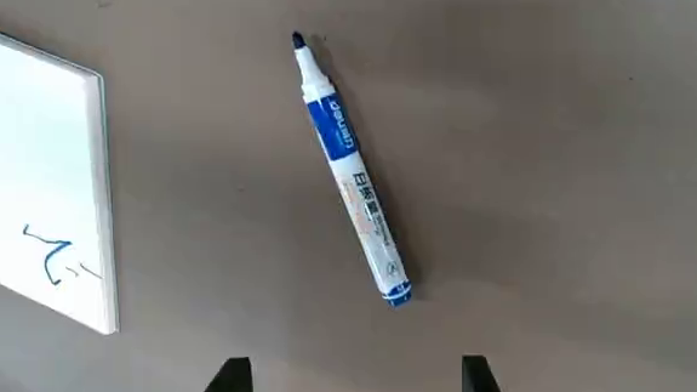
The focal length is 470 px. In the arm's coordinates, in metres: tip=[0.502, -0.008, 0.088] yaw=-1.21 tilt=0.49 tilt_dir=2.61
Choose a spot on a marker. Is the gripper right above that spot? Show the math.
Marker: at (353, 183)
Where the gripper would land: (435, 249)
Gap right in the image ~ -0.035 m
Gap up in the image ~ 0.036 m
Image right, in the arm's axes = (cos(yaw), sin(yaw)) = (cos(-1.21), sin(-1.21)) = (0.353, -0.936)
Image up, in the arm's axes = (-sin(yaw), cos(yaw)) = (0.936, 0.353)
Move = gap right * image right + gap up * image up = -0.035 * (0.353, -0.936) + 0.036 * (0.936, 0.353) = (0.021, 0.045) m
Goal = tip + move = (0.502, -0.008) + (0.021, 0.045) = (0.523, 0.037) m
Distance to move = sqrt(0.021**2 + 0.045**2) = 0.050 m
Lined up (within 0.02 m)? 0.050 >= 0.02, so no
